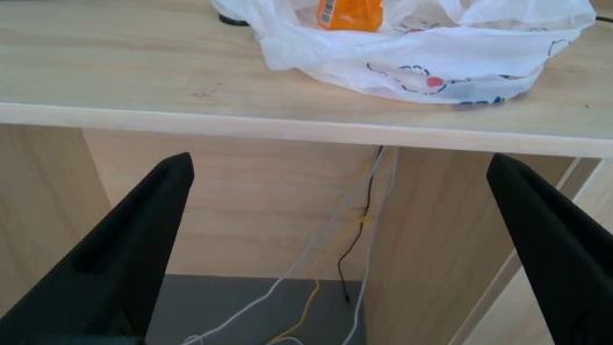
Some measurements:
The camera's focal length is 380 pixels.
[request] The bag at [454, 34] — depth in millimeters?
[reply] 296 mm
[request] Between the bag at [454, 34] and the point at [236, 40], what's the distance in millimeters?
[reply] 215 mm
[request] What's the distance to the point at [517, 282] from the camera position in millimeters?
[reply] 424 mm
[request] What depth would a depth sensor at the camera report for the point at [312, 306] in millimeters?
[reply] 1139 mm
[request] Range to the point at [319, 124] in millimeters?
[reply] 282 mm
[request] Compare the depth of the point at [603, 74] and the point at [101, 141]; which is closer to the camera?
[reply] the point at [603, 74]
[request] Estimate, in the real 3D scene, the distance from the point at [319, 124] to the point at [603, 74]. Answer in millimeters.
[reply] 325 mm
